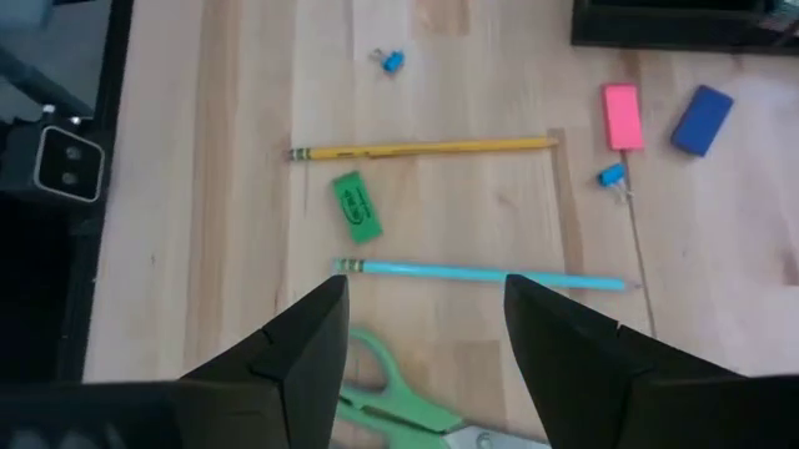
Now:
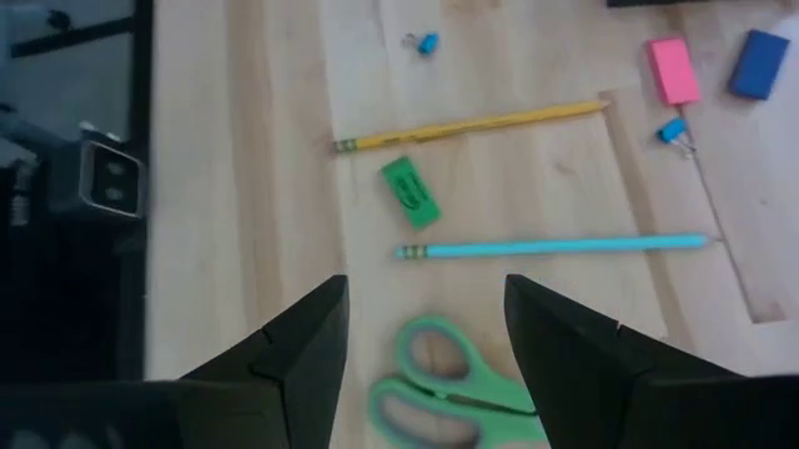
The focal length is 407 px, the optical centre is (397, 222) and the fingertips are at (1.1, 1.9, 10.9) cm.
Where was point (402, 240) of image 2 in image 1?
[342, 253]
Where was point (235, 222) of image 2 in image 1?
[187, 219]
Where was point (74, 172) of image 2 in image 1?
[31, 154]
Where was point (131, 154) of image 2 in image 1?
[93, 139]
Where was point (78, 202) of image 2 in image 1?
[30, 185]
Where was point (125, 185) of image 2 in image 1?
[84, 170]
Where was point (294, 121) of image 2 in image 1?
[255, 124]
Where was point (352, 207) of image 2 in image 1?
[300, 216]
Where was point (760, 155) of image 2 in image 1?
[690, 209]
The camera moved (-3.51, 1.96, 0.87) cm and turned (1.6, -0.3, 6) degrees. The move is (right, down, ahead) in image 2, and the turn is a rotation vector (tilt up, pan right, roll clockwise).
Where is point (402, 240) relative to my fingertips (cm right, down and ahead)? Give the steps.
In image 1: (342, 253)
Lens distortion: small
With the camera's turn undone = (342, 253) rotated by (-1.6, 0.3, -6) degrees = (348, 270)
Disparity in x = 348 - 402 = -54 px
Pixels from centre = 348 - 397 = -49 px
Depth = (focal length · move right - pixels from centre · move ahead) / disparity = (407 · (-3.51) - (-49) · 0.87) / (-54) = (-1428.57 - (-42.63)) / (-54) = -1385.94 / (-54) = 25.7 cm
Right of the camera = (x - centre x) · depth / focal length = (402 - 397) · 25.7 / 407 = 0.3 cm
Down from the camera = (y - centre y) · depth / focal length = (240 - 222) · 25.7 / 407 = 1.1 cm
From the fingertips = (right, down, depth) - fingertips = (0.3, 1.1, 25.7) - (1.1, 1.9, 10.9) = (-0.8, -0.8, 14.8) cm
Between the fingers? no
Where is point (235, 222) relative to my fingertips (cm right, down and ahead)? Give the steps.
In image 1: (187, 219)
Lens distortion: small
With the camera's turn undone = (187, 219) rotated by (-1.6, 0.3, -6) degrees = (191, 252)
Disparity in x = 191 - 235 = -44 px
Pixels from centre = 191 - 397 = -206 px
Depth = (focal length · move right - pixels from centre · move ahead) / disparity = (407 · (-3.51) - (-206) · 0.87) / (-44) = (-1428.57 - (-179.22)) / (-44) = -1249.35 / (-44) = 28.4 cm
Right of the camera = (x - centre x) · depth / focal length = (235 - 397) · 28.4 / 407 = -11.3 cm
Down from the camera = (y - centre y) · depth / focal length = (222 - 222) · 28.4 / 407 = 0.0 cm
From the fingertips = (right, down, depth) - fingertips = (-11.3, 0.0, 28.4) - (1.1, 1.9, 10.9) = (-12.4, -1.9, 17.5) cm
Between the fingers? no
